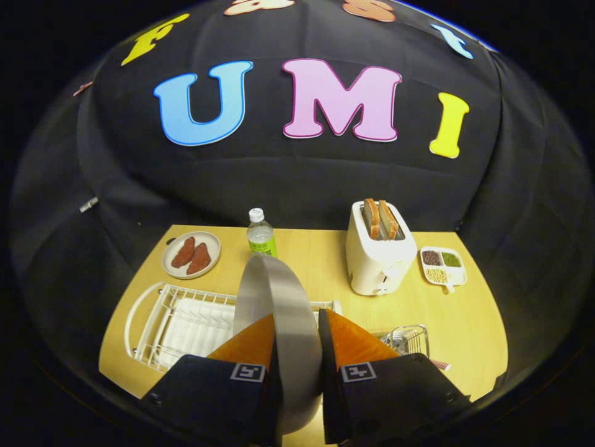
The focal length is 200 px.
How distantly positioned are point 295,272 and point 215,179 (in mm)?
431

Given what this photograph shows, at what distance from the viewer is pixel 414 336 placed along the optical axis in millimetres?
290

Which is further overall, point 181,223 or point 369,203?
point 181,223

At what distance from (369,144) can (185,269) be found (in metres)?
0.687

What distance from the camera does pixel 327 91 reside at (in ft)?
1.491

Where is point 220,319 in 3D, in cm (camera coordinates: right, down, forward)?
(-17.2, 23.7, 37.5)

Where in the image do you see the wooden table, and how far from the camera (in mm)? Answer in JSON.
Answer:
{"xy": [462, 323], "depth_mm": 314}

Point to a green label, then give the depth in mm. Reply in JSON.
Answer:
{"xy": [261, 234], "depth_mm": 422}

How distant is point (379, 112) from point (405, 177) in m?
0.275

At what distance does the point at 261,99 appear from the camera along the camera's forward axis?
469 mm

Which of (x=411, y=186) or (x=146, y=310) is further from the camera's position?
(x=411, y=186)

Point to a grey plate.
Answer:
(276, 292)

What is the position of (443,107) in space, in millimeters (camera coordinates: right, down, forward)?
(493, -474, 445)

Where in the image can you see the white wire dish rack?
(177, 320)

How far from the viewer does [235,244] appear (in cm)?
60.9

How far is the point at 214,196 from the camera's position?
2.210ft

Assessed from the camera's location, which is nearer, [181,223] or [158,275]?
[158,275]

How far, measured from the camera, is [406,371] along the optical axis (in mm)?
49

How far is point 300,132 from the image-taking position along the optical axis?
0.536 metres

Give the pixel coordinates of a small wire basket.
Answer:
[409,340]

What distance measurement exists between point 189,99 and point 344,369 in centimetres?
72.8

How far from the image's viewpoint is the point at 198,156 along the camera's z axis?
1.884 ft
